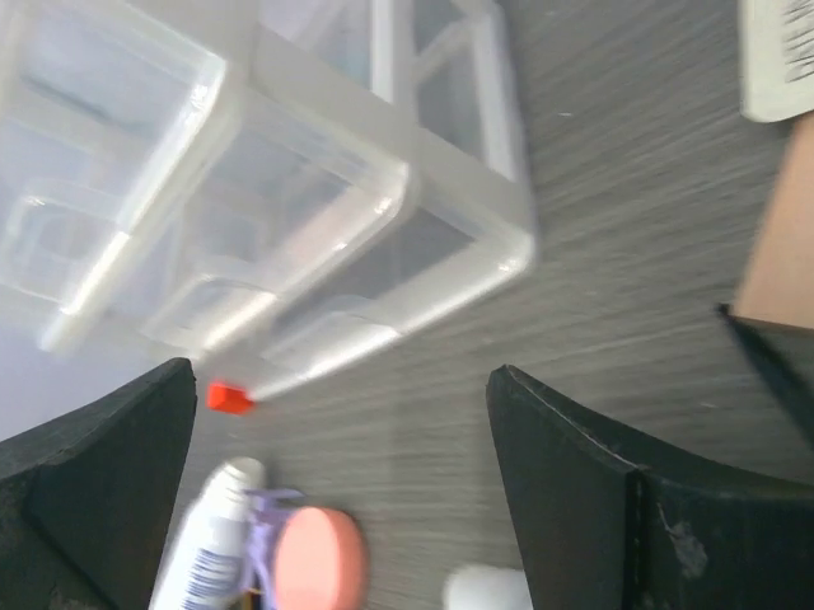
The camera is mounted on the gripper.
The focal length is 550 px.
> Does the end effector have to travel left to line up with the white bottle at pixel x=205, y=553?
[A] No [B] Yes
[B]
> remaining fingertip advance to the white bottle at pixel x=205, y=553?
1.0 centimeters
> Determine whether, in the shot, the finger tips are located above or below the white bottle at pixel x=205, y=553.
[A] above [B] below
[A]
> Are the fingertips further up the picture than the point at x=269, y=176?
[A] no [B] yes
[A]
